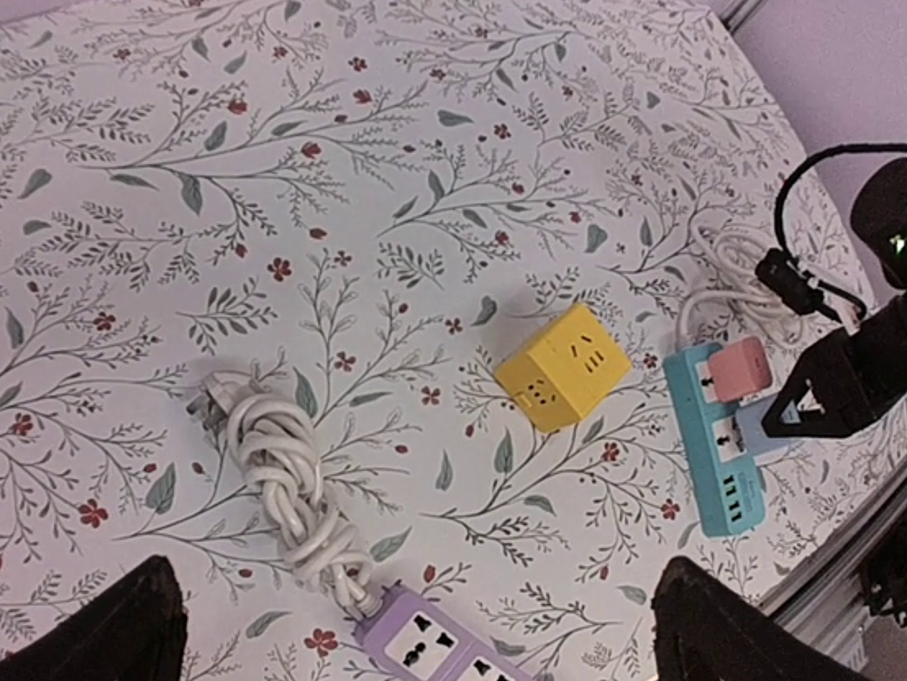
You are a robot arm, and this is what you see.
<question>Which side of the yellow cube plug at (569, 365), right or left as the camera sees it, would you poke so that it slides farther from the teal power strip at (725, 479)?</question>
<answer>right</answer>
<question>To grab the pink plug at (740, 370) from the side while staying clear of the purple power strip at (423, 647), approach from its left or right side, camera's view?</question>
<answer>right</answer>
<question>Which side edge of the image, left or right, would the teal power strip at (725, 479) reach first if pushed sideways along the shortest route out?</question>
<answer>right</answer>
<question>Answer true or false: in the wrist camera view, the gripper is to the left of the pink plug at (740, 370).</question>
<answer>true</answer>
<question>If you spun the picture half a turn, which of the purple power strip at (423, 647) or the teal power strip at (725, 479) would sit lower in the frame?</question>
<answer>the teal power strip</answer>
